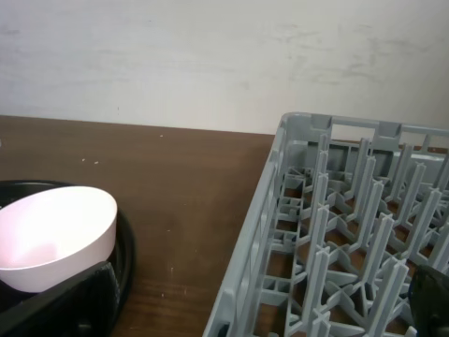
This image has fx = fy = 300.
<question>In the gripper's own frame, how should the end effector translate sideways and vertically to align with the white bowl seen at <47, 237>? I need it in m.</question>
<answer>left by 0.235 and down by 0.136</answer>
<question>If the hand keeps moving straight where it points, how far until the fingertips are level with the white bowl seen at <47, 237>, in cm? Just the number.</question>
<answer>19.6</answer>
